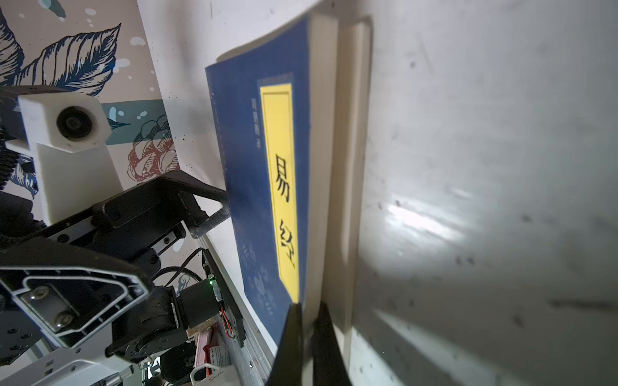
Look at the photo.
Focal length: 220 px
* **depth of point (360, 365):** 98 mm
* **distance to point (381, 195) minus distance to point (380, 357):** -21 mm
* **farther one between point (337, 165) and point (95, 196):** point (95, 196)
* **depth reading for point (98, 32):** 444 mm
